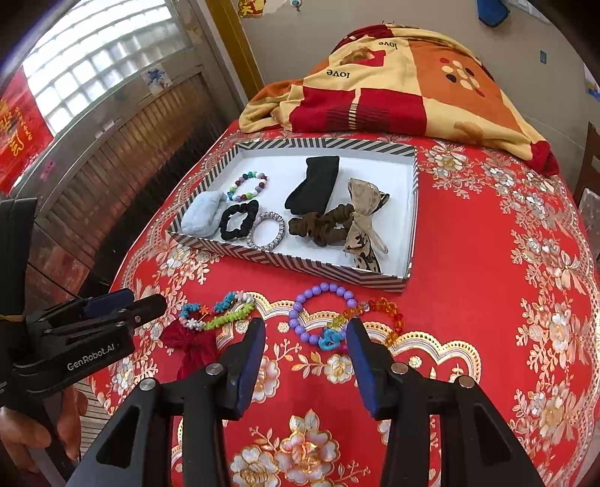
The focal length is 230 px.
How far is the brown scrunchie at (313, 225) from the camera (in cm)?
25.9
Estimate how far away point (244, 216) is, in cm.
32.9
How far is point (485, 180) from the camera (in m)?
0.27
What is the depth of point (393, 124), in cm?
34.5
